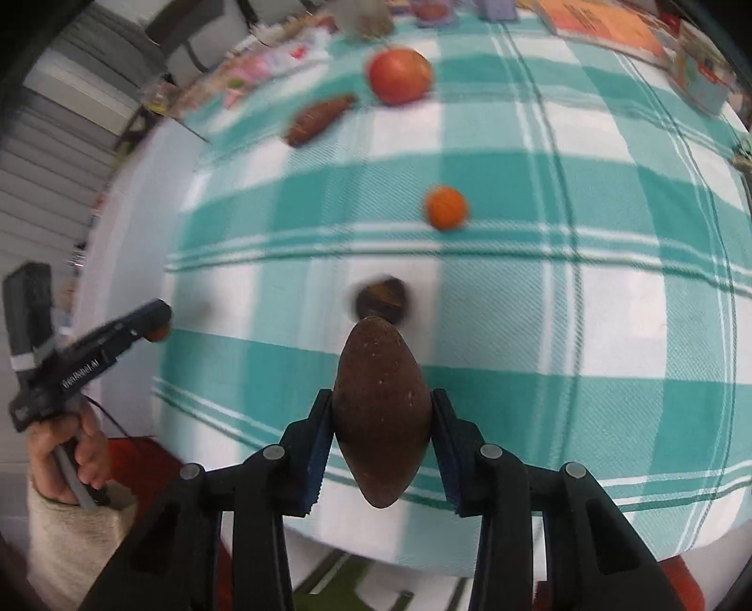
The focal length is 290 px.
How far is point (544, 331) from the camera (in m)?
0.17
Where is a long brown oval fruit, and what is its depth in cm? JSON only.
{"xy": [380, 414], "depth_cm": 9.8}
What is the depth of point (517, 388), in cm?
17.0
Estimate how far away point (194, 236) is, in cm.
33.2
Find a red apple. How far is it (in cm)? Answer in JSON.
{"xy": [400, 75], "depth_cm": 19.5}
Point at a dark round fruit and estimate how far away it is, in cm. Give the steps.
Position in the image: (382, 297)
Opposite edges: (354, 295), (410, 303)
Size in pixels = √((410 − 354)² + (303 − 295)²) = 57 px
Actual size ≈ 3.8 cm
Depth = focal length × actual size ÷ size in pixels = 290 × 3.8 ÷ 57 = 19.3 cm
